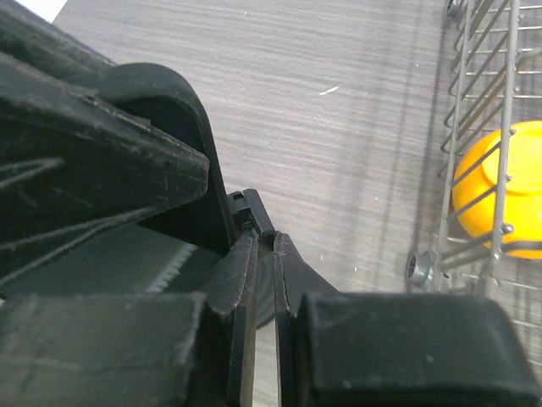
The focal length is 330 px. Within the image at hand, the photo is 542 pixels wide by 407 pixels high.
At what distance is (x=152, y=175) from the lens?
3.18 inches

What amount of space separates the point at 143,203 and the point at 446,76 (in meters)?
0.421

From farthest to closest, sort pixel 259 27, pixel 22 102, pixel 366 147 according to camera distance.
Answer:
pixel 259 27 → pixel 366 147 → pixel 22 102

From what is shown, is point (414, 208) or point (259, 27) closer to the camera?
point (414, 208)

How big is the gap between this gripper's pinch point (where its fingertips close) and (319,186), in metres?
0.220

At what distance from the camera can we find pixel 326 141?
379mm

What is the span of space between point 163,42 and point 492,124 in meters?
0.428

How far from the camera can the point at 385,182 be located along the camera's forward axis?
1.162 feet

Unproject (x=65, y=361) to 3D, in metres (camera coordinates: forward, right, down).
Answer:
(0.030, -0.019, 0.014)

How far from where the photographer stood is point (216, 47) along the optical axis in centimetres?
44.5

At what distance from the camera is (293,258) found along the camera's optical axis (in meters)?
0.111

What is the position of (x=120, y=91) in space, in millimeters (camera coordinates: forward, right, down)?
(76, -35, -26)

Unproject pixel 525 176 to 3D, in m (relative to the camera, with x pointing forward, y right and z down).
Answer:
(0.224, 0.173, -0.018)

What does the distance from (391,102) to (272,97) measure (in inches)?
5.60

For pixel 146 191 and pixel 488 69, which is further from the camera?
pixel 488 69

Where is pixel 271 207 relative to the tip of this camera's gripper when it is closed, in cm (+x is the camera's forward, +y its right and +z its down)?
(20.7, 0.2, -1.3)

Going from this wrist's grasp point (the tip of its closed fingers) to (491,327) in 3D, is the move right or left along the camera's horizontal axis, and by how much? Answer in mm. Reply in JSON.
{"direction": "right", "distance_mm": 24}

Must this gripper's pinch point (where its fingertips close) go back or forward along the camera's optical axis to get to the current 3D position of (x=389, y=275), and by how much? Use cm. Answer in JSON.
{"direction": "forward", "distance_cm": 17.1}

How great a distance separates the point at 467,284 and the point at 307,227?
6.07 inches

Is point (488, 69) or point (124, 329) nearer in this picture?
point (124, 329)

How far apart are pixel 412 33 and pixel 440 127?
0.143 m

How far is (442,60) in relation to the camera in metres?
0.402

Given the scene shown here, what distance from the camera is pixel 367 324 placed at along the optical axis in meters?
0.032

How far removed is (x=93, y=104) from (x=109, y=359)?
0.058 metres

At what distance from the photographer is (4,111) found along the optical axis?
0.053 m

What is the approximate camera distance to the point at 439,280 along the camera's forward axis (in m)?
0.295

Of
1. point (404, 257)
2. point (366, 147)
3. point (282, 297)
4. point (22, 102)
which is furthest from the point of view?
point (366, 147)
